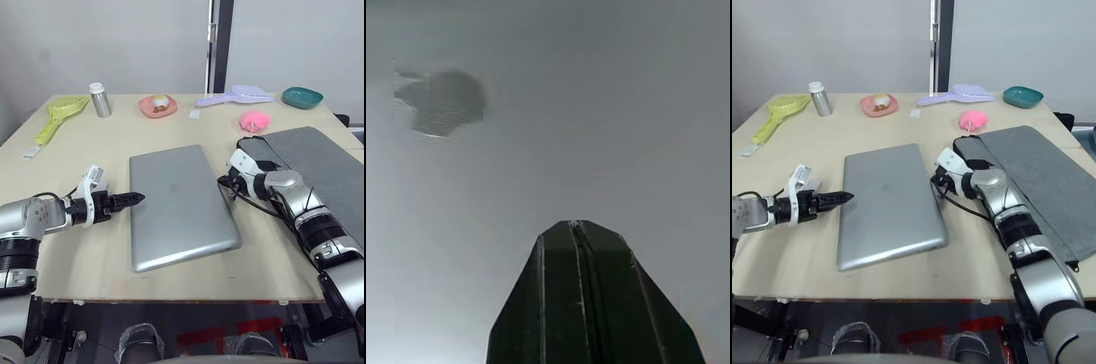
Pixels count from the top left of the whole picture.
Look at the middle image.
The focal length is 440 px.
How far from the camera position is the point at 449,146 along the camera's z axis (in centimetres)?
13.2

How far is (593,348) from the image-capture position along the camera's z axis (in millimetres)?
60

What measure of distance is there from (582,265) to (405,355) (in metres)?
0.054

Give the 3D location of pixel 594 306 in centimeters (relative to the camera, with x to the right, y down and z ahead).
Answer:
(0.7, 1.9, 6.6)

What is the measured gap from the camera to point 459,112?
0.490 ft

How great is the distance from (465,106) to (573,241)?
0.087m

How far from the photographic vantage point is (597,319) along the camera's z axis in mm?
64

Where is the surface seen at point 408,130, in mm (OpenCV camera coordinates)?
(-45, -17, 142)

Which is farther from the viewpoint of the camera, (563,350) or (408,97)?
(408,97)

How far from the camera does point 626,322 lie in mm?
64

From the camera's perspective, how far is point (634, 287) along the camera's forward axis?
6.9cm

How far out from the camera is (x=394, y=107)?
0.148 meters

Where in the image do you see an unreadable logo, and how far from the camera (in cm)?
(439, 104), 15.1 cm

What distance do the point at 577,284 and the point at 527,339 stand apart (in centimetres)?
1.2

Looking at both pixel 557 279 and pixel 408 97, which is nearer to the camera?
pixel 557 279

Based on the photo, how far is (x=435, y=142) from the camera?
0.443 feet
